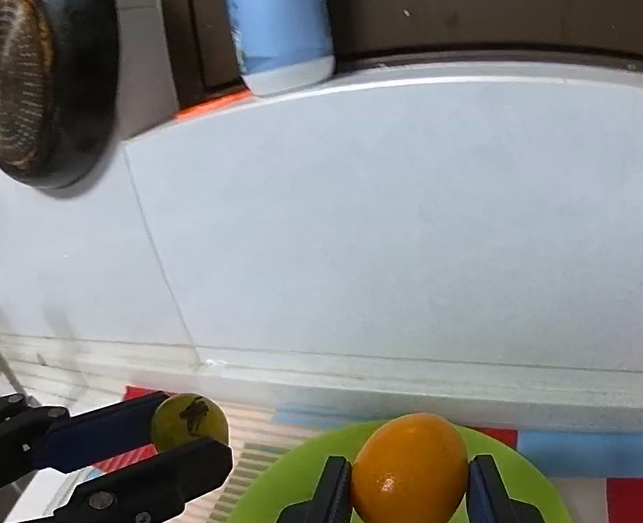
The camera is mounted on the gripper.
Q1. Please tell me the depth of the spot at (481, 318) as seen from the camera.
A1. 0.254 meters.

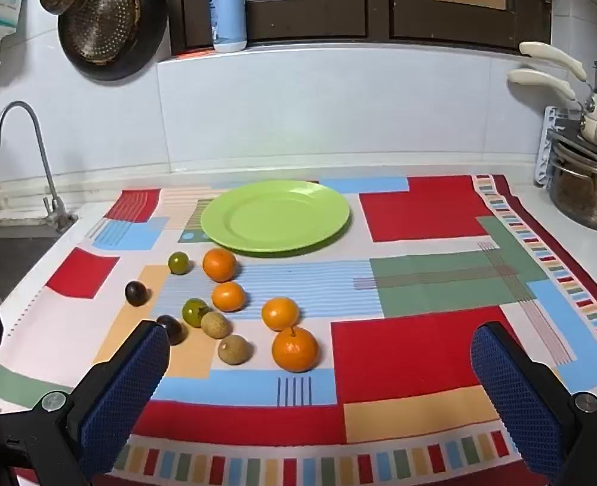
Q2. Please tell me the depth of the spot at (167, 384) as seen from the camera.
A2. 0.299 meters.

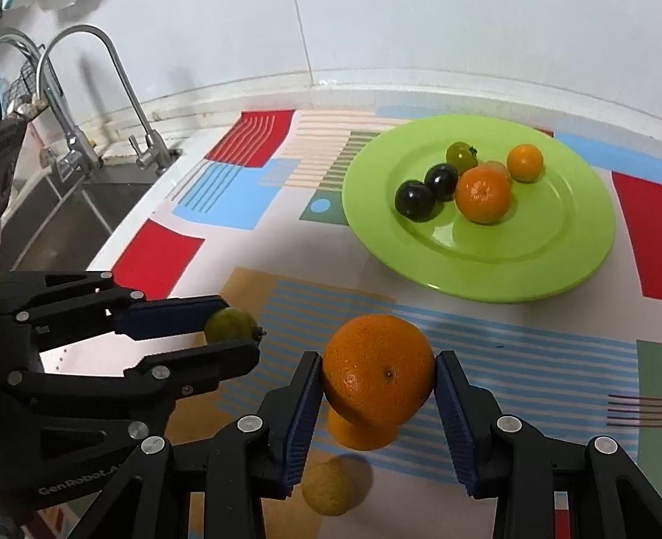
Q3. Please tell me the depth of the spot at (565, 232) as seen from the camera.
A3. 0.197 meters.

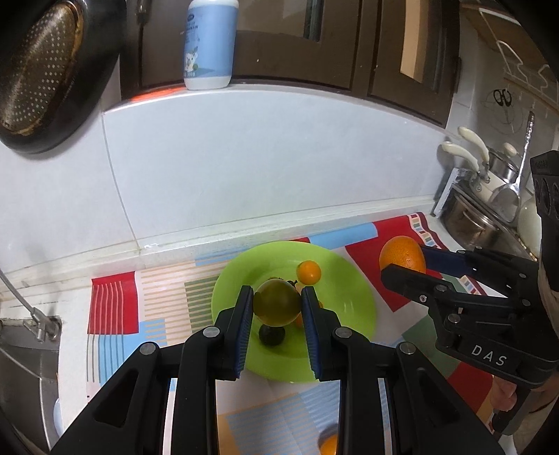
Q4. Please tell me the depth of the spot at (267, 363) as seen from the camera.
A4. 0.204 meters.

